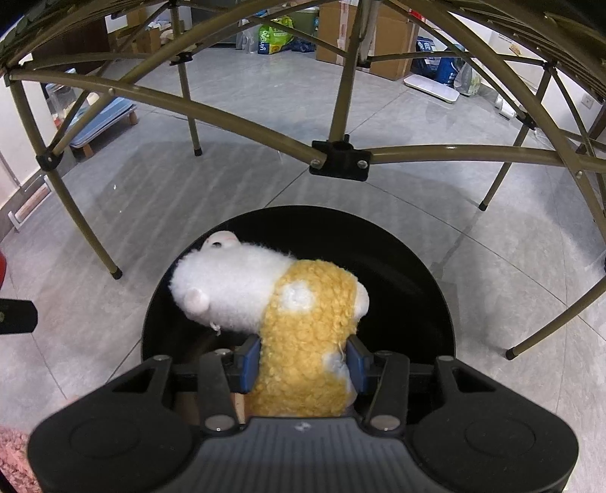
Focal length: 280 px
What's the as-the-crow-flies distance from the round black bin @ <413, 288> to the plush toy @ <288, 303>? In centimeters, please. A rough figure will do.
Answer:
13 centimeters
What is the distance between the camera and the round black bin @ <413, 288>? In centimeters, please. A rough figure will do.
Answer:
22 centimeters
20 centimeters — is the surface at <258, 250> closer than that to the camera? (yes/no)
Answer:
yes
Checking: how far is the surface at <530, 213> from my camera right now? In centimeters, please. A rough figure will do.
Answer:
69 centimeters
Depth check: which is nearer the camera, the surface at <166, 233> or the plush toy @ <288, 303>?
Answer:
the plush toy @ <288, 303>
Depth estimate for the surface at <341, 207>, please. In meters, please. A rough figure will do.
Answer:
0.63 meters
